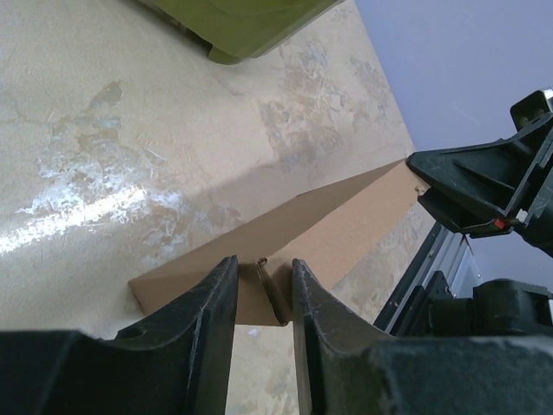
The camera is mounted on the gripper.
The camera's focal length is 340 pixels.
Operator: Checking: how far is the surface at <478, 93> from my camera right now?
Robot: 60.4 cm.
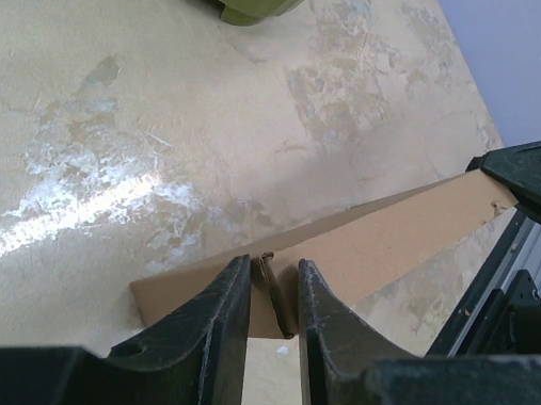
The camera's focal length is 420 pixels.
Operator: Checking: how far is the surface at <418, 207> from my camera right now?
Robot: 20.5 cm.
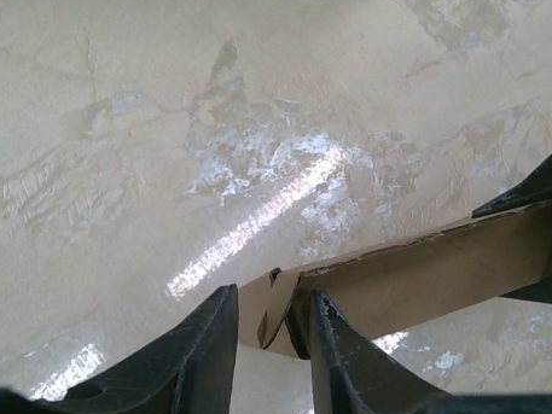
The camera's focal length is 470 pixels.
Operator: Checking: how far is the surface at <408, 275> from my camera right now?
Robot: 16.6 cm.
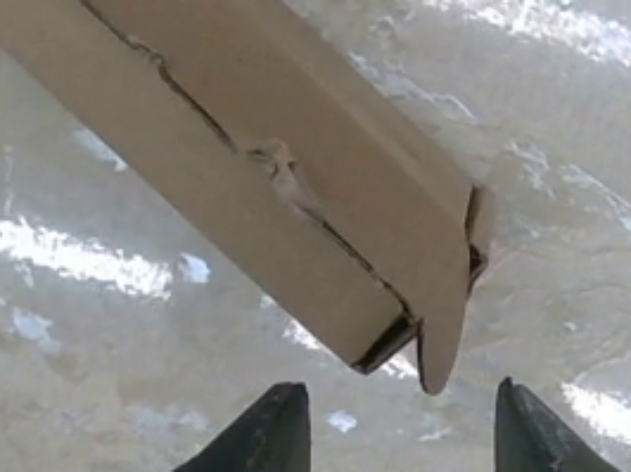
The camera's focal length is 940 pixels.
Operator: Checking: how far is the surface at <603, 72> from my camera right now?
Robot: 28.6 cm.
